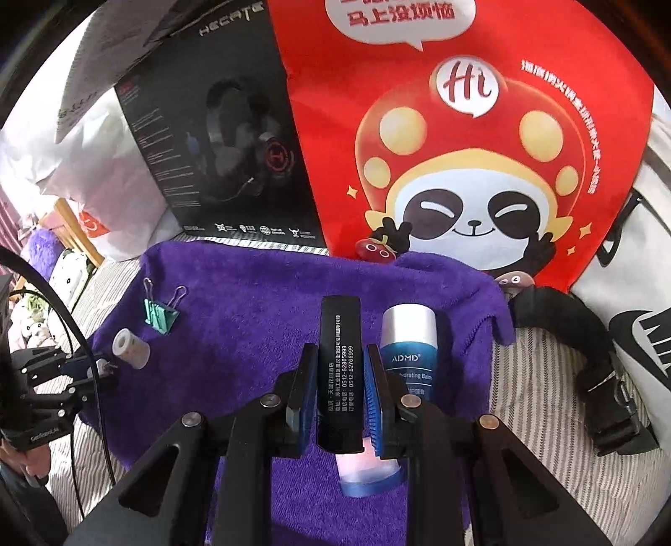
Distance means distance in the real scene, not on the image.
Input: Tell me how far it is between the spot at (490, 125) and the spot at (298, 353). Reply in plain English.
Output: It's about 0.189 m.
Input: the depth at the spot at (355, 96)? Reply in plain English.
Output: Its depth is about 0.113 m.
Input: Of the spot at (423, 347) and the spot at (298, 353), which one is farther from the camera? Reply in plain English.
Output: The farther one is the spot at (298, 353).
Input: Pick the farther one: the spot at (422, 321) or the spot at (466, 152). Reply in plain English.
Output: That's the spot at (422, 321).
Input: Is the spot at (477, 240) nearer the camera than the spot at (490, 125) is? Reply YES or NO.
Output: NO
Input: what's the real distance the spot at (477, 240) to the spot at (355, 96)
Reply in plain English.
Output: Roughly 0.118 m.
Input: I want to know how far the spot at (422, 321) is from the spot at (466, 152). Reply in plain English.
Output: The distance is about 0.101 m.
